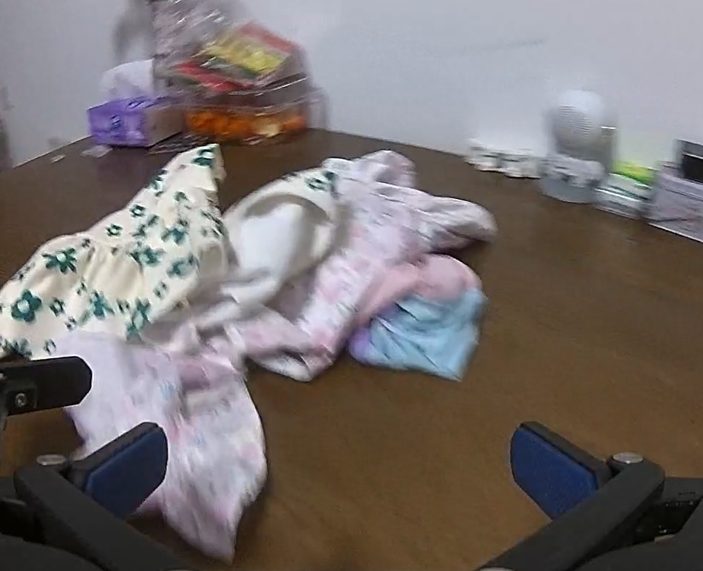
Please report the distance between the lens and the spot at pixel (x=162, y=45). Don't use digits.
seventy-eight centimetres

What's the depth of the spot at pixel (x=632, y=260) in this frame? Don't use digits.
forty-six centimetres

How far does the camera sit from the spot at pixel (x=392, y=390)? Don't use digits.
thirty-four centimetres

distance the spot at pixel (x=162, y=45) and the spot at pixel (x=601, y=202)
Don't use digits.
sixty-eight centimetres

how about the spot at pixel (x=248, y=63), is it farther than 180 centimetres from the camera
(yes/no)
no

